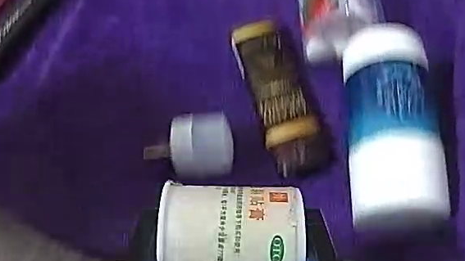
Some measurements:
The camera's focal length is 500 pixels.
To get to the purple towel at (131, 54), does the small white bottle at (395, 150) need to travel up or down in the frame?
Up
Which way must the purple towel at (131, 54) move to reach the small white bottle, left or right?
Right
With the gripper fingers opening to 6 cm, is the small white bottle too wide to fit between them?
No
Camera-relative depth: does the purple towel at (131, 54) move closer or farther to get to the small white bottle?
Closer
